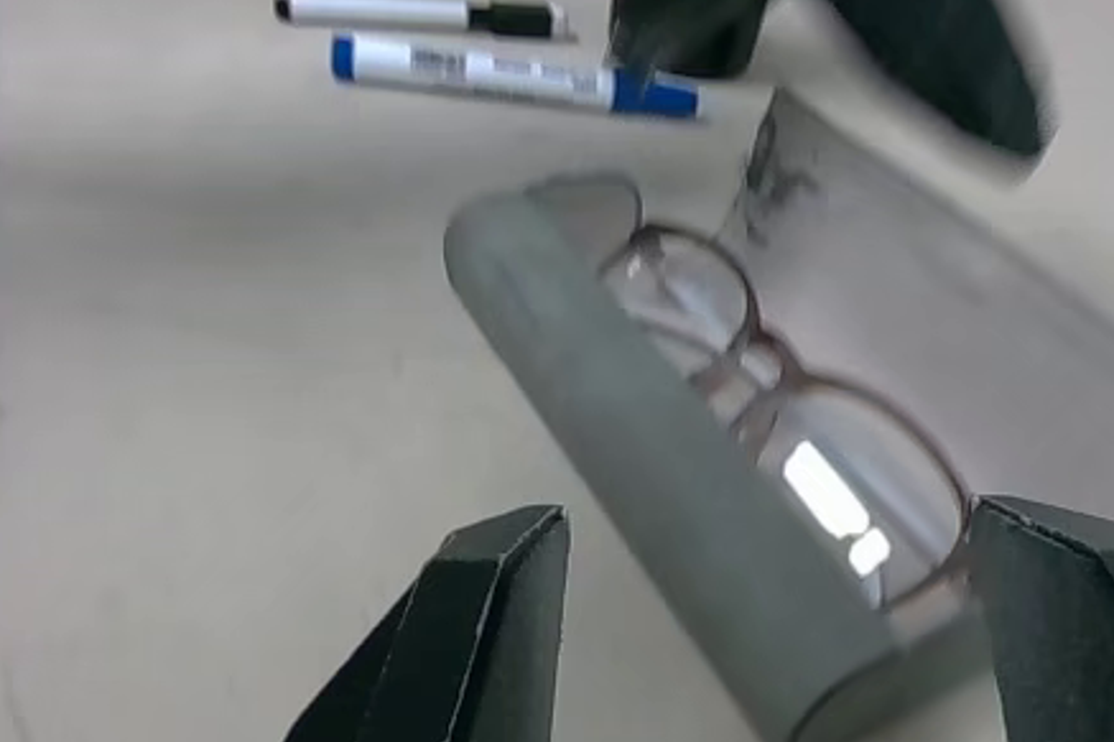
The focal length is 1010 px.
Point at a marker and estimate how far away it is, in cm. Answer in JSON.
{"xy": [363, 59], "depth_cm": 32.7}
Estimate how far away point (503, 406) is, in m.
0.221
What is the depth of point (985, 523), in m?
0.105
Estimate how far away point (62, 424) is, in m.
0.193
